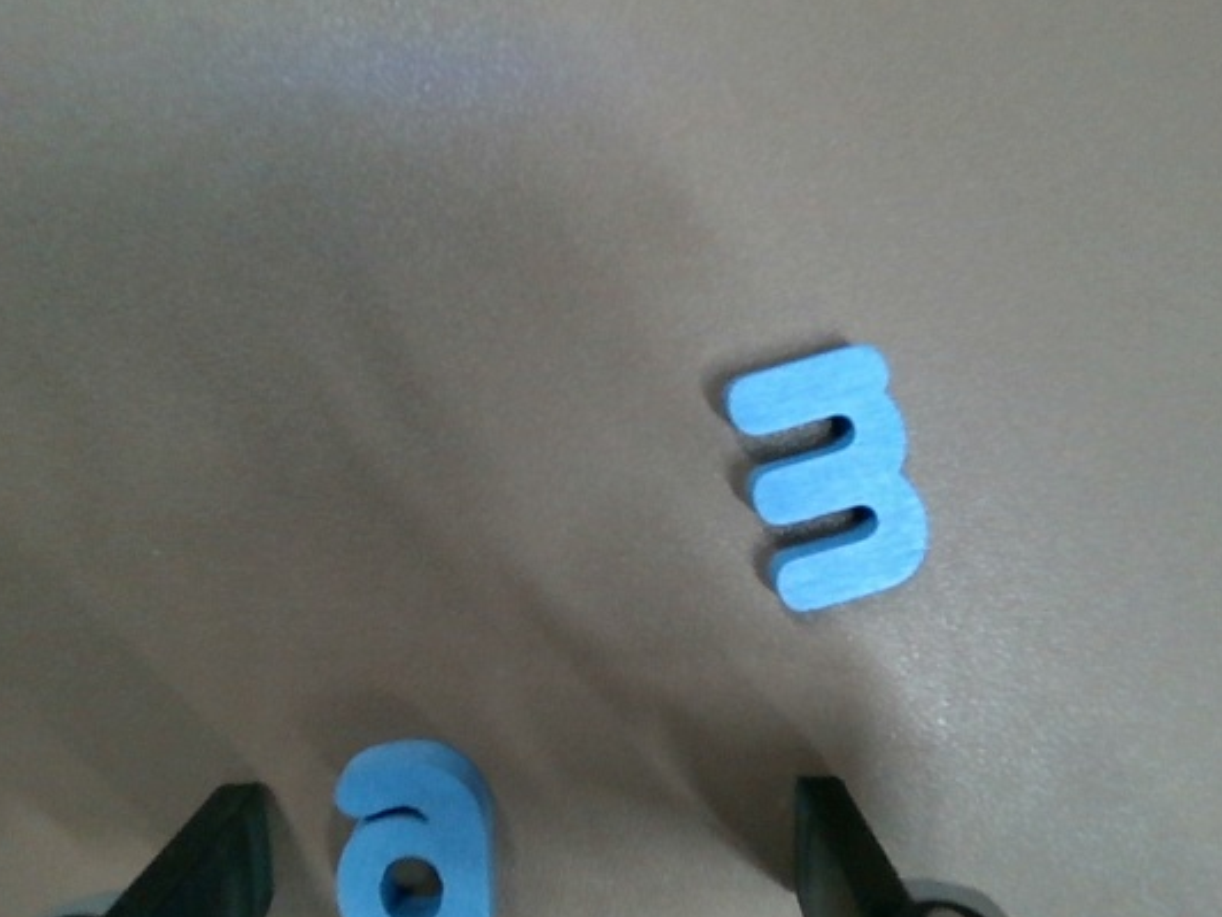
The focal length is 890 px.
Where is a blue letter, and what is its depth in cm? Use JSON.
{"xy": [416, 796], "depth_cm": 13.5}
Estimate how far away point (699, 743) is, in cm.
14.2
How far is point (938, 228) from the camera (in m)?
0.134
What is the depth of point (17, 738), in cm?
14.2
